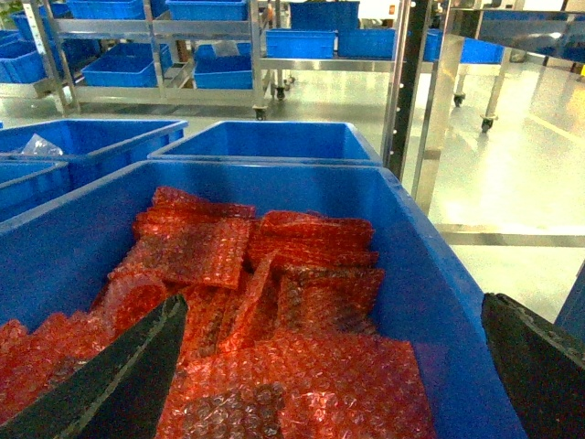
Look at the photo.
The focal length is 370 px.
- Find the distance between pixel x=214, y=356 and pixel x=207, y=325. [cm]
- 5.4 centimeters.
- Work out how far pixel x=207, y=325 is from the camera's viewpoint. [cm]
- 31.7 centimeters.
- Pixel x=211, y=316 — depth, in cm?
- 33.0 centimeters.
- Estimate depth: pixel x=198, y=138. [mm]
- 740 millimeters.
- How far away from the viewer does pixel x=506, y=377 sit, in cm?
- 9.0 centimeters.
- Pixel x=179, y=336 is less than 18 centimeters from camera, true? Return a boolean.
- True
